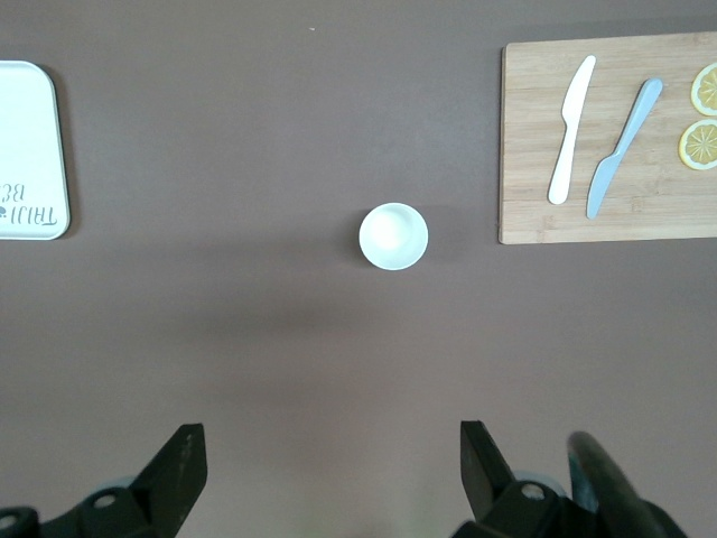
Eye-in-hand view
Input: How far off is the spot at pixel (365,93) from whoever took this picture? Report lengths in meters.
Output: 0.534
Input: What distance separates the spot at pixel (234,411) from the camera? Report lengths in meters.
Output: 0.620
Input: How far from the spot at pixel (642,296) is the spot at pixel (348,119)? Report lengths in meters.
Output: 0.451
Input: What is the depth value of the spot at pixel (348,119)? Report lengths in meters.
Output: 0.541
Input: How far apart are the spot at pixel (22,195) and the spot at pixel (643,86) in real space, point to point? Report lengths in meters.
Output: 0.788
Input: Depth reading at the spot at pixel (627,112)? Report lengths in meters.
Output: 0.514
